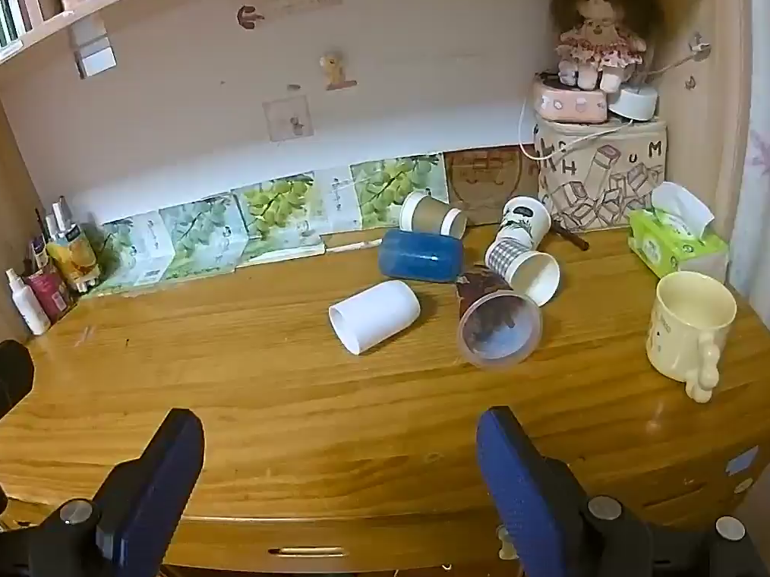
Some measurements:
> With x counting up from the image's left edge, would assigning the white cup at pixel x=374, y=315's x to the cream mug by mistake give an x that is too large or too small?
too small
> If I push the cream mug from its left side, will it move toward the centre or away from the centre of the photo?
away from the centre
